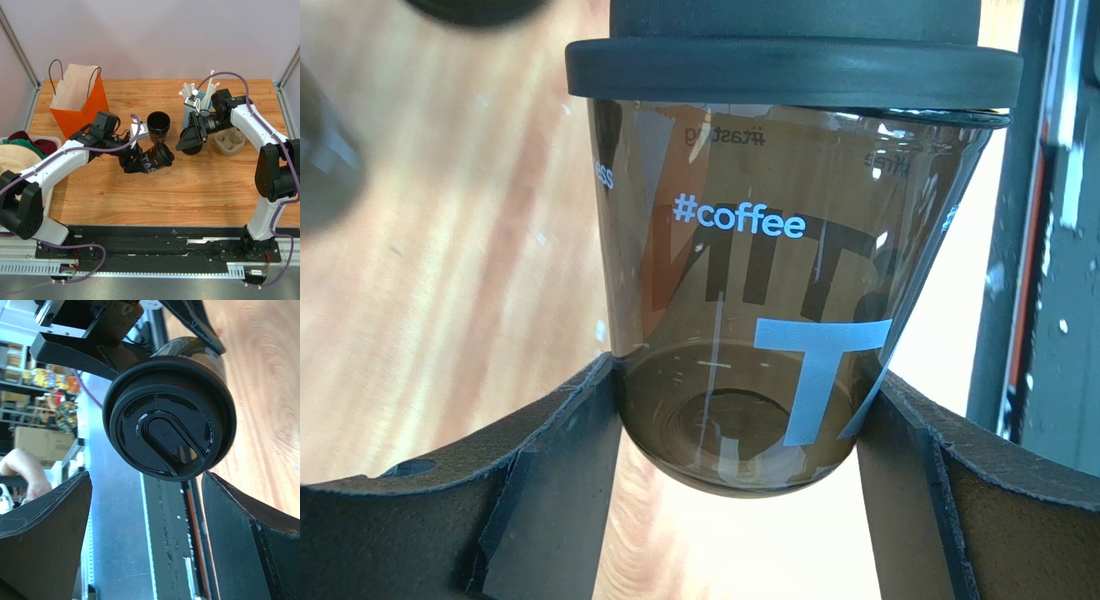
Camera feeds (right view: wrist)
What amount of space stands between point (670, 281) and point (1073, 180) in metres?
0.35

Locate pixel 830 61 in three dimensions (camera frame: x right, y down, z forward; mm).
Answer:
(17, -31, 70)

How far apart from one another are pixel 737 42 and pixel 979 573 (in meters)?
0.08

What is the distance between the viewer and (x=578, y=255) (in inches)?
10.90

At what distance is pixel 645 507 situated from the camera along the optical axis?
26.7 cm

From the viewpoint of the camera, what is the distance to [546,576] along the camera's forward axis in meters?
0.09

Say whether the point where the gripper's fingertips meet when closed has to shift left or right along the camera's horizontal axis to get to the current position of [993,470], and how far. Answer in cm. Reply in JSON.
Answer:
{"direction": "right", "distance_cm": 2.9}

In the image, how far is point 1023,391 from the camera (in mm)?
312

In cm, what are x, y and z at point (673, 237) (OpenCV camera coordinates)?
(-0.4, -1.1, 9.4)

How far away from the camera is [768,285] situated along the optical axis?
93 millimetres

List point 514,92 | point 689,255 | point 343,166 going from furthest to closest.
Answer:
point 514,92 > point 343,166 > point 689,255

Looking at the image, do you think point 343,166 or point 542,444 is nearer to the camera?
point 542,444

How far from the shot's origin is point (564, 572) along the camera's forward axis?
0.320ft

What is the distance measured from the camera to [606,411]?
0.12 meters

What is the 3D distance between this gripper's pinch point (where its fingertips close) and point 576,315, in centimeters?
14.4

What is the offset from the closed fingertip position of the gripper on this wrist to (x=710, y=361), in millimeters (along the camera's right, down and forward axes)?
(-9, -9, -45)

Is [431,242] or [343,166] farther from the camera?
[431,242]

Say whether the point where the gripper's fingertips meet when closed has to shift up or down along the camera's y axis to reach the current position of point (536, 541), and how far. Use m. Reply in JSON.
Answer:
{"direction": "down", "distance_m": 0.017}

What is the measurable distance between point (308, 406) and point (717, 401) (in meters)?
0.23

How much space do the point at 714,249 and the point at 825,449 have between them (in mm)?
53

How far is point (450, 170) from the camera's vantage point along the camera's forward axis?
272 mm

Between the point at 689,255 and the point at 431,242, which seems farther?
the point at 431,242

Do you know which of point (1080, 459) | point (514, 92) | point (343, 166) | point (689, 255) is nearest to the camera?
point (689, 255)

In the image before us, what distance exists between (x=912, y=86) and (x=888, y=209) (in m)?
0.02

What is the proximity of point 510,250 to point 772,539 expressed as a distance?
19.7cm

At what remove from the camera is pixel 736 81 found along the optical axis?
0.07 metres

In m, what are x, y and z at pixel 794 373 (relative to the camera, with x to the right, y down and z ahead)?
(0.018, 0.014, 0.102)
